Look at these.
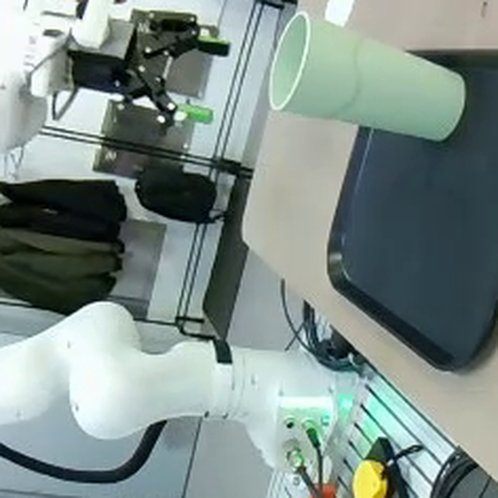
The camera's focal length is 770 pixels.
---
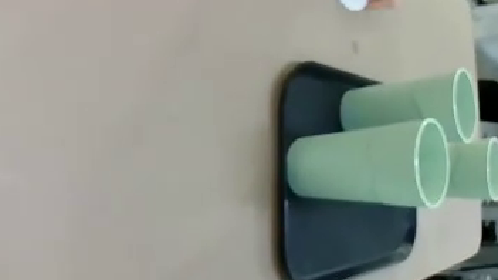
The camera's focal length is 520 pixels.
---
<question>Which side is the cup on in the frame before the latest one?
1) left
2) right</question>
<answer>2) right</answer>
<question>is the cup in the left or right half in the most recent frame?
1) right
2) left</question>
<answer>1) right</answer>
